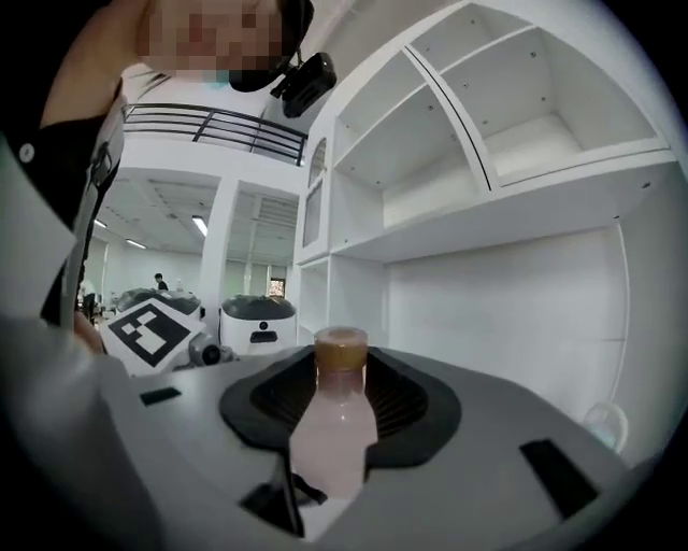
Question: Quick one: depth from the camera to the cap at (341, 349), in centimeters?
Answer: Close to 8.8 cm.

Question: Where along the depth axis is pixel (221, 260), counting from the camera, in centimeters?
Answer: About 146.4 cm.

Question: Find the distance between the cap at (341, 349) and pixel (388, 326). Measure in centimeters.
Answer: My estimate is 56.5 cm.

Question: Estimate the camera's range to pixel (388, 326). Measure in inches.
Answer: That's 23.5 in.

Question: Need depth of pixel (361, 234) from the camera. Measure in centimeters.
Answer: 56.7 cm, roughly.

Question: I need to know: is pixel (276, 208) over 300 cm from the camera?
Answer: no

